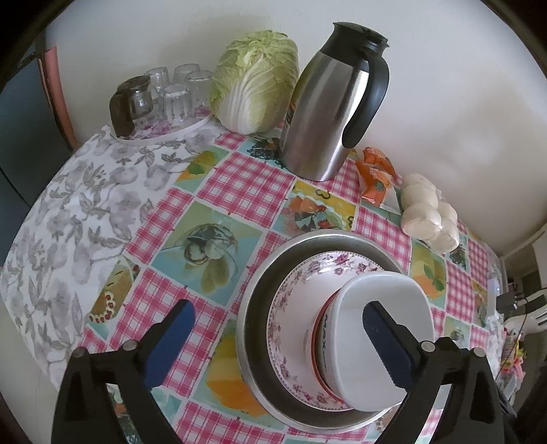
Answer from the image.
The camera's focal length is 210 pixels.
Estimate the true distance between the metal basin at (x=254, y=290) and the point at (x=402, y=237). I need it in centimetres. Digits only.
29.9

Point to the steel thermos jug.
(x=328, y=113)

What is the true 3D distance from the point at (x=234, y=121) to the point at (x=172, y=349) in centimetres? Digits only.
35.7

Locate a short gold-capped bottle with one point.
Not in view.

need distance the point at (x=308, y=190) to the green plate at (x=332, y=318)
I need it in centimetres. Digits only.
Not found.

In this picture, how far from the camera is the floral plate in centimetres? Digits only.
21.6

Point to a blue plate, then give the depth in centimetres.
Can't see any blue plate.

